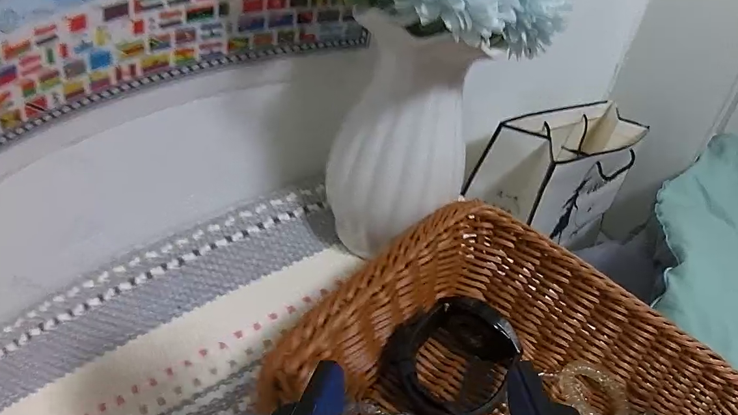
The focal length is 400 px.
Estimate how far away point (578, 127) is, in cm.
55.0
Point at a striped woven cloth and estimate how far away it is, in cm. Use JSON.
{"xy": [113, 340], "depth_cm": 19.0}
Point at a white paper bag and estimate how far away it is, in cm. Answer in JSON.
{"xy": [569, 171], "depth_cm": 41.3}
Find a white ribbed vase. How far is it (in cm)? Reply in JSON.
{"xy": [399, 158], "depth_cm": 22.2}
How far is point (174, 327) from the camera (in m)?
0.212
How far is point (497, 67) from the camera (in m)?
0.389
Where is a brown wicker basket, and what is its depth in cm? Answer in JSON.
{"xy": [569, 275], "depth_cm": 24.4}
